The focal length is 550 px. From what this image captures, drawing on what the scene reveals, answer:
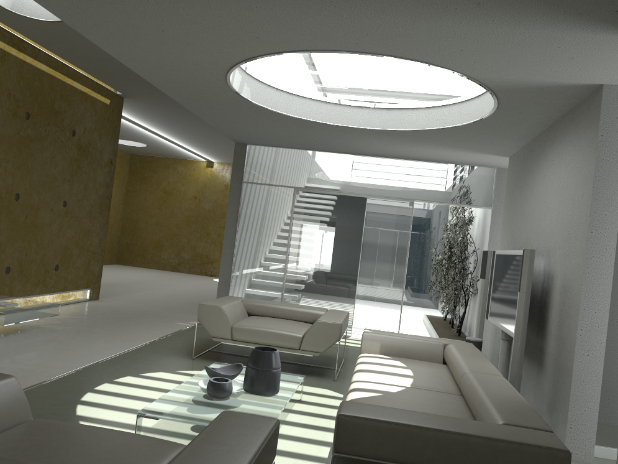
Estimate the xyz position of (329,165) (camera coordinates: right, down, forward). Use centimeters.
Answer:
(31, -100, 825)

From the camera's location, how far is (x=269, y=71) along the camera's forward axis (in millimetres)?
5543

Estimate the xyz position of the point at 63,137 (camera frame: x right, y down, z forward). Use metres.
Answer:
(-3.35, -1.29, 7.52)

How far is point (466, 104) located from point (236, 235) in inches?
163

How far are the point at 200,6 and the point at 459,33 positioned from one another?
5.30 ft

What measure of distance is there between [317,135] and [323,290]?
2.35 metres

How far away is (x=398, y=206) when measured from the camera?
803 centimetres

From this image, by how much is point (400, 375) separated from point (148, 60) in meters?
3.32

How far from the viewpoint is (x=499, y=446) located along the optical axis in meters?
2.37

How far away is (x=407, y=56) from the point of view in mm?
3891

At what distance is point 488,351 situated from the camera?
6986mm

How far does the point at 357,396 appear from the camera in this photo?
3.36 meters

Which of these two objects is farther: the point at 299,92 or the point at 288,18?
the point at 299,92

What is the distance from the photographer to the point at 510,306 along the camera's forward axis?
5067mm

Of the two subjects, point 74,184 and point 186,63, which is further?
point 74,184

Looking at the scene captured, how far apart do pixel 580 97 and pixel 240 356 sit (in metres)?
4.11

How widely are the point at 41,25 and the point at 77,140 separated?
7.02ft

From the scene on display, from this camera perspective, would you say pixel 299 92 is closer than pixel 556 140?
No

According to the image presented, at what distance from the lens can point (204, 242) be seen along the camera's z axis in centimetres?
1590

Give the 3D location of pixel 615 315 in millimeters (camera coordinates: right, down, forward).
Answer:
(2266, 612, 4054)

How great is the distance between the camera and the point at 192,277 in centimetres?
1485

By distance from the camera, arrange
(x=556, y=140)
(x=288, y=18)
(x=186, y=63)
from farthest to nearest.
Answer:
(x=556, y=140) > (x=186, y=63) > (x=288, y=18)

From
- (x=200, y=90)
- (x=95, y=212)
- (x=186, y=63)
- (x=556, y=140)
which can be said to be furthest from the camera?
(x=95, y=212)
